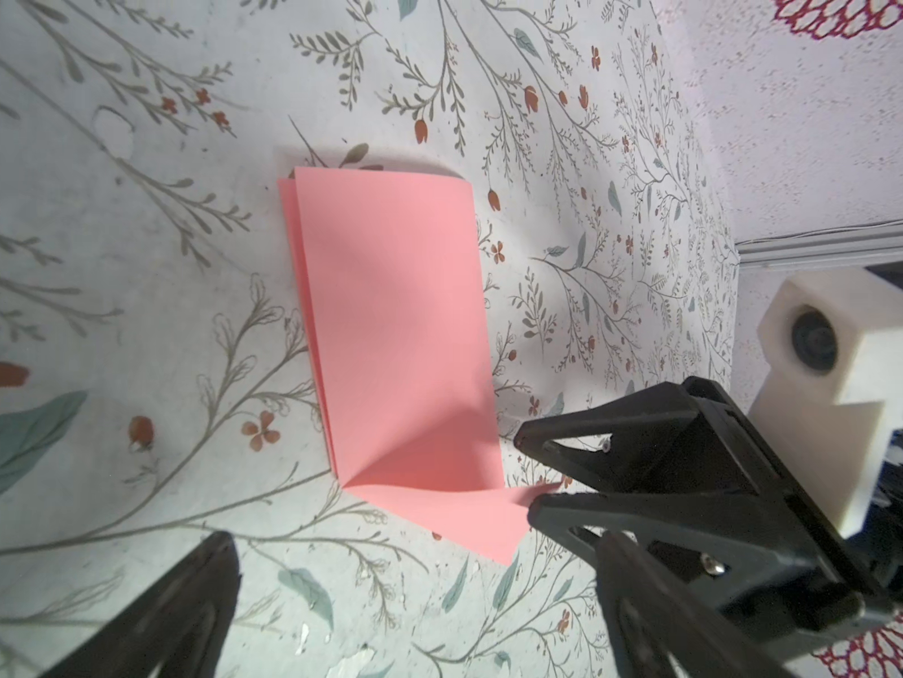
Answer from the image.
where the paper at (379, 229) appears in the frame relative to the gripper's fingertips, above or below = Above.
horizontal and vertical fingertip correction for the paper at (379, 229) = 1cm left, then 5cm up.
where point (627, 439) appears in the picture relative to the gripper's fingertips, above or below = Above.
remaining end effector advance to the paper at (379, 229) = 10cm.
